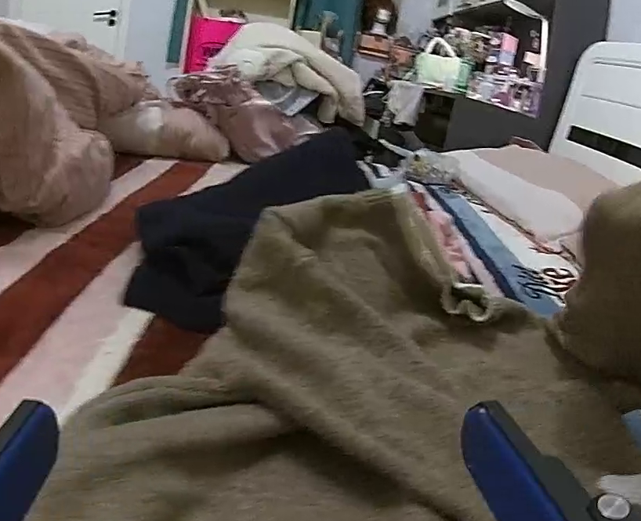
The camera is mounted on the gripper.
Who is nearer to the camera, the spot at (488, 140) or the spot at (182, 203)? the spot at (182, 203)
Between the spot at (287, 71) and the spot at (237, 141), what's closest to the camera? the spot at (237, 141)
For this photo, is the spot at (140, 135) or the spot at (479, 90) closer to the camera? the spot at (140, 135)
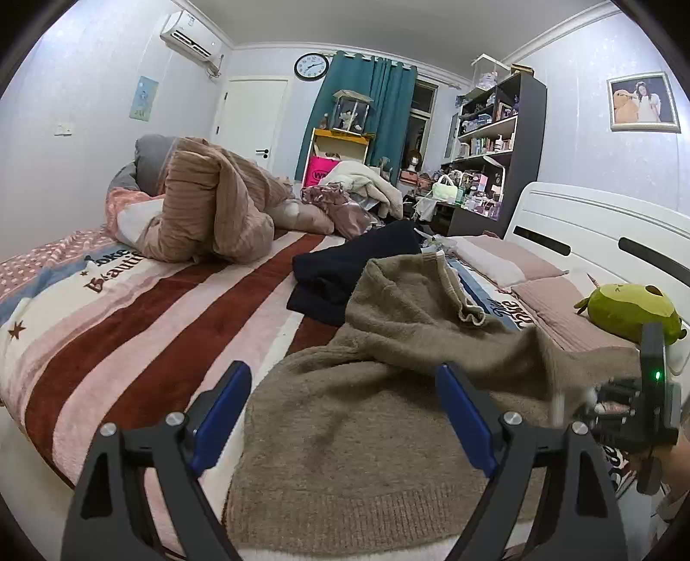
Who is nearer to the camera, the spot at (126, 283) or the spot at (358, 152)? the spot at (126, 283)
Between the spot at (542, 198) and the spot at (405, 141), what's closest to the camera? the spot at (542, 198)
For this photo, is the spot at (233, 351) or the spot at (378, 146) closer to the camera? the spot at (233, 351)
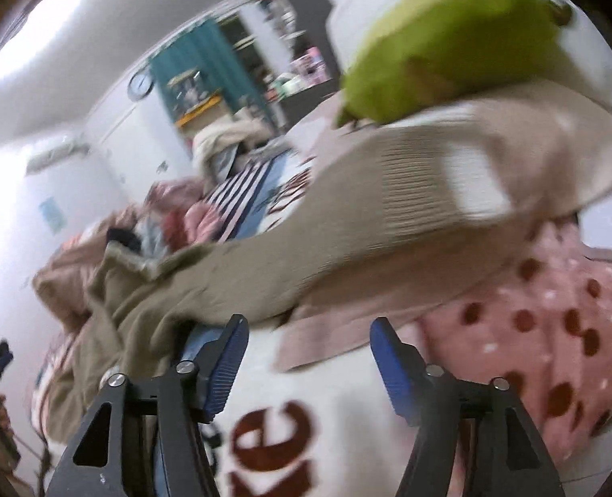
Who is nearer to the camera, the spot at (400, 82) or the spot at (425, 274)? the spot at (425, 274)
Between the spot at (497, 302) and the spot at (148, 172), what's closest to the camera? the spot at (497, 302)
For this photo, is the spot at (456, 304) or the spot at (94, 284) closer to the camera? the spot at (456, 304)
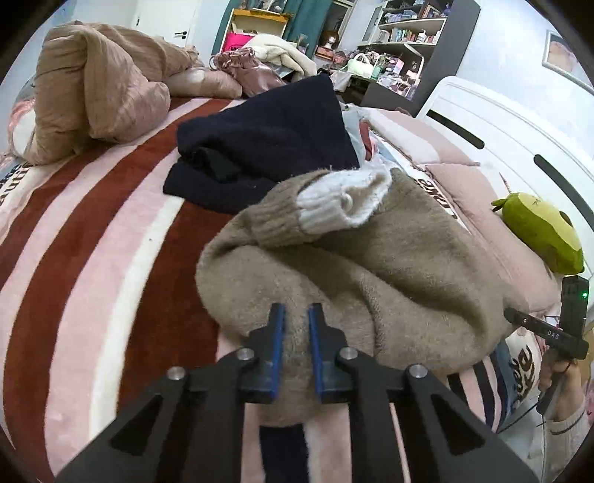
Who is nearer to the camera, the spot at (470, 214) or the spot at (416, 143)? the spot at (470, 214)
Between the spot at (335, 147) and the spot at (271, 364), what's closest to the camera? the spot at (271, 364)
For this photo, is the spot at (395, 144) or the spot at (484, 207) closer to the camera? the spot at (484, 207)
